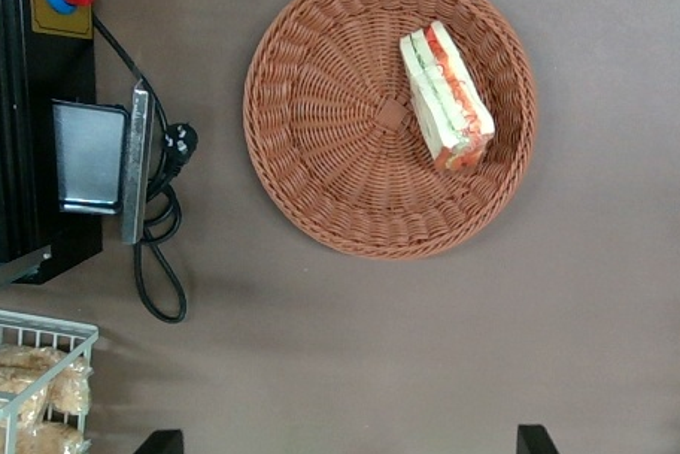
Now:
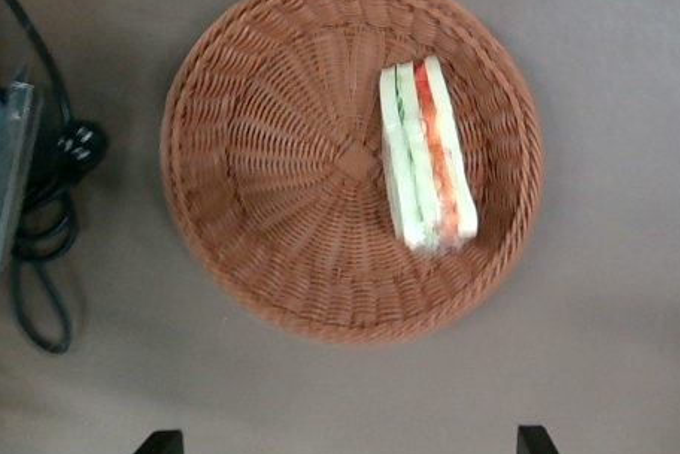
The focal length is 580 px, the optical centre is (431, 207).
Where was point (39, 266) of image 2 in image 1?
[155, 247]
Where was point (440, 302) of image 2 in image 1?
[476, 212]
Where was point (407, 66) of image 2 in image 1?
[418, 32]
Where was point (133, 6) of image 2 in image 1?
[203, 29]
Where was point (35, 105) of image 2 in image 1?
[150, 107]
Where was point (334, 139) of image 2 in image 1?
[372, 100]
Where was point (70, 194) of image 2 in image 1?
[172, 186]
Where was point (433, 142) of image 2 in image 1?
[449, 78]
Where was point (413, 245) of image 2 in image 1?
[450, 147]
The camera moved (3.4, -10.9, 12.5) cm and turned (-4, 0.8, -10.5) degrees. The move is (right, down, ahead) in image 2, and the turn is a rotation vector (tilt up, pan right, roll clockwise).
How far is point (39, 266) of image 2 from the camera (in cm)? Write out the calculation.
In image 1: (155, 247)
Lens distortion: small
Corrected for the turn = (155, 247) rotated by (4, -0.8, 10.5) degrees = (146, 155)
Disparity in y = 155 - 266 = -111 px
Pixels from centre = 155 - 207 = -52 px
Depth = (focal length * move down - pixels from centre * move ahead) / disparity = (580 * (-10.9) - (-52) * 12.5) / (-111) = (-6322 - (-650)) / (-111) = -5672 / (-111) = 51.1 cm
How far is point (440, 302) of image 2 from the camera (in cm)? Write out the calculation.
In image 1: (476, 212)
Lens distortion: small
Corrected for the turn = (476, 212) rotated by (4, -0.8, 10.5) degrees = (470, 179)
Disparity in y = 179 - 302 = -123 px
Pixels from centre = 179 - 207 = -28 px
Depth = (focal length * move down - pixels from centre * move ahead) / disparity = (580 * (-10.9) - (-28) * 12.5) / (-123) = (-6322 - (-350)) / (-123) = -5972 / (-123) = 48.6 cm
